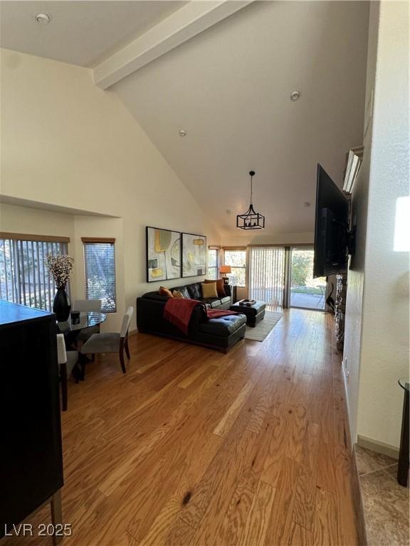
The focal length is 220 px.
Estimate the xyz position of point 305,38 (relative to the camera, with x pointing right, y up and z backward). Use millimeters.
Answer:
(1195, 2803, -2648)

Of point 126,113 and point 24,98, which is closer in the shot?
point 24,98

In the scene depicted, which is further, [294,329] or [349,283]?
[294,329]

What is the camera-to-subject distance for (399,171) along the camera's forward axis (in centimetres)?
140

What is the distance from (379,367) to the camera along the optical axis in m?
1.51

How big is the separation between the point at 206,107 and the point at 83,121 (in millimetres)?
1932

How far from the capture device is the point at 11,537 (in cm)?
122

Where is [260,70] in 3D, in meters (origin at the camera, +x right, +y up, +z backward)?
(0.76, 2.79, -3.05)

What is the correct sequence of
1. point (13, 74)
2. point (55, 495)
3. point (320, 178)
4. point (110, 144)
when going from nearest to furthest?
point (55, 495), point (320, 178), point (13, 74), point (110, 144)

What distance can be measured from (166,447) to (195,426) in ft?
1.03

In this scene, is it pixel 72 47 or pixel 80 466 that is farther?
pixel 72 47

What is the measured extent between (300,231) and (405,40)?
5.59 metres

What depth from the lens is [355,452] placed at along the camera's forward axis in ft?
5.12

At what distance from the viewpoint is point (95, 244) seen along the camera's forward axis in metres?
4.08

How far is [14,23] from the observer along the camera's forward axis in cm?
211

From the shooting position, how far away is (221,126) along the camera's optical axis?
3.96 meters

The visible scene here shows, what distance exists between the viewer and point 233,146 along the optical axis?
4.29m

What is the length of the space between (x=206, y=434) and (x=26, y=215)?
3693mm

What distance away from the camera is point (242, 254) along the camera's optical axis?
7988mm

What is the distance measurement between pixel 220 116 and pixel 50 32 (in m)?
2.39

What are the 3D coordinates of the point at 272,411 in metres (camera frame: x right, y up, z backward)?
(0.68, -1.39, -2.22)

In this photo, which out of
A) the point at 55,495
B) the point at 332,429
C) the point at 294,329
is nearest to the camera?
the point at 55,495

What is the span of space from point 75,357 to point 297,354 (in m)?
3.11
